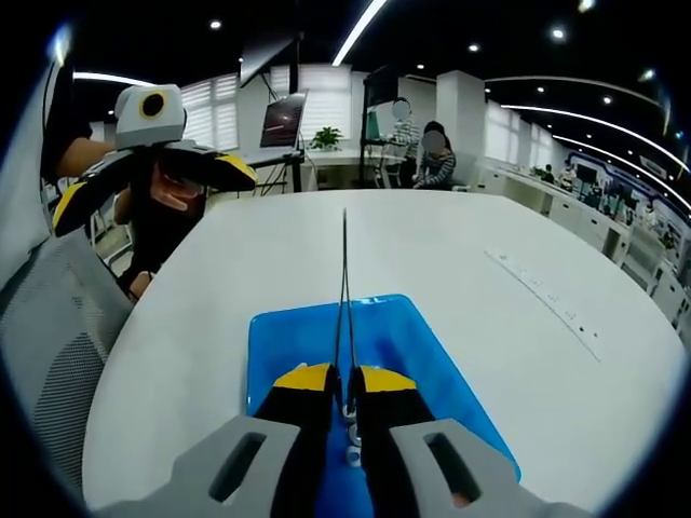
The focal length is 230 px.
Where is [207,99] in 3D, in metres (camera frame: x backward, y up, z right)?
(-2.876, 3.110, -2.653)

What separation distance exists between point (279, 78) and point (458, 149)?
11.485ft

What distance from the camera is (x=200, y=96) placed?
2.78 meters

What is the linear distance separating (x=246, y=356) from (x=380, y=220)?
37.5 centimetres

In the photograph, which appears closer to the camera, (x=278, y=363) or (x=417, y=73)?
(x=278, y=363)

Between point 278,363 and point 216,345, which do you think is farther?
point 216,345

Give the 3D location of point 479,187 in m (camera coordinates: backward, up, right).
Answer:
(-3.012, 1.196, 2.089)

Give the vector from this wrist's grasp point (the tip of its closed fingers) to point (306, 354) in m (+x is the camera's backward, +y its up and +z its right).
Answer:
(-0.047, -0.013, -0.037)

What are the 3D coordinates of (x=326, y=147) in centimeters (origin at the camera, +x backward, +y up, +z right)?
(-277.5, 155.6, -27.7)

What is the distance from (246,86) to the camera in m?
2.97

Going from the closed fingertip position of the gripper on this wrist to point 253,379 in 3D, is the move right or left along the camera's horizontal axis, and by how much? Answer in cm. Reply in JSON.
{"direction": "left", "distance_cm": 5.8}

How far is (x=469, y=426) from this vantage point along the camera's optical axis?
91 mm

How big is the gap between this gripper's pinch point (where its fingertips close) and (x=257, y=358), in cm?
6.0

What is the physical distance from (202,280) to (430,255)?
0.34 meters

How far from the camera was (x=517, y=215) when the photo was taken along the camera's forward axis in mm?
611

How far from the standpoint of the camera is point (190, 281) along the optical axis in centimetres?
26.8

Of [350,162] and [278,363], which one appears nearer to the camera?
[278,363]

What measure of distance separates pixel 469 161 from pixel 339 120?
2745 mm

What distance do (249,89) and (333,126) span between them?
1817mm

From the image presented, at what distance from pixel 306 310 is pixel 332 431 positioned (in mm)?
91

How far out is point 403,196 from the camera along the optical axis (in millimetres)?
656

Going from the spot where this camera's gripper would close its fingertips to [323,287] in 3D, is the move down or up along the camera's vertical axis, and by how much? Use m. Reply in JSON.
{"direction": "up", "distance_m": 0.032}

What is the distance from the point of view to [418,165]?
208.6 centimetres

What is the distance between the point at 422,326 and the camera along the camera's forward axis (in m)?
0.15

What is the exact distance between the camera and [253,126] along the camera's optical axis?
11.187 feet

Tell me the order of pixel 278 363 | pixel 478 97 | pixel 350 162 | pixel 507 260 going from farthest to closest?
pixel 478 97, pixel 350 162, pixel 507 260, pixel 278 363

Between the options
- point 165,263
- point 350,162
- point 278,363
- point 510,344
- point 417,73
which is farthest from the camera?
point 417,73
